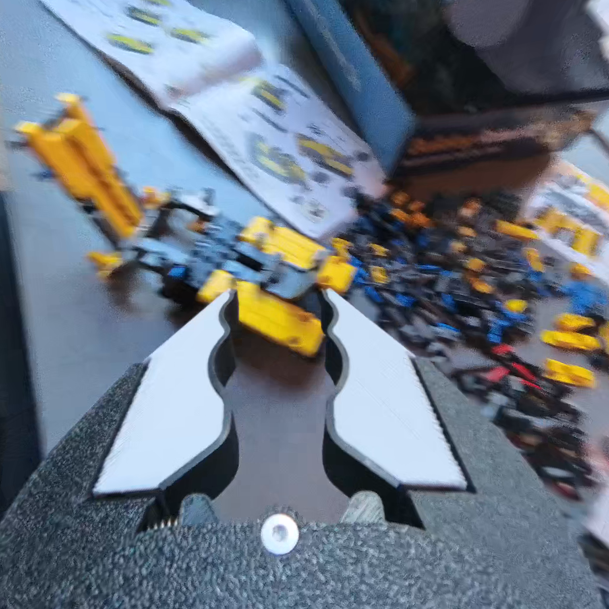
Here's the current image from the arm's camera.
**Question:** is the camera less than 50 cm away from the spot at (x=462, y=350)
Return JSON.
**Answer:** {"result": true}

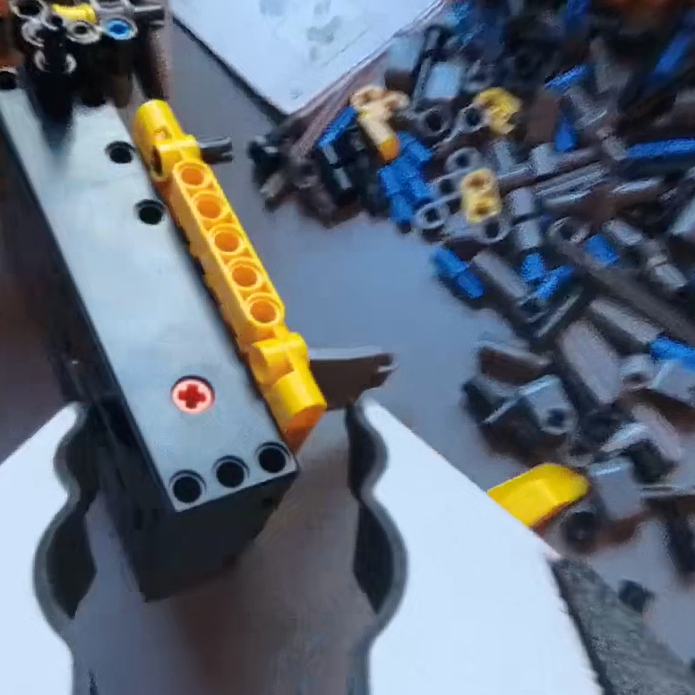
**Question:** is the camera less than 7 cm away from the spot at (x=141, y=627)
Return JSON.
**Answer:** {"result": false}

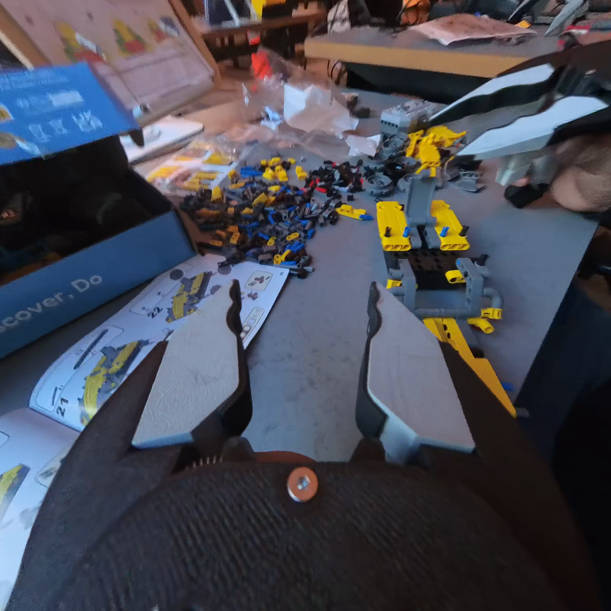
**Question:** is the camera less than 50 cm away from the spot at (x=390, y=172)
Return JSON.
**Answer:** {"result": true}

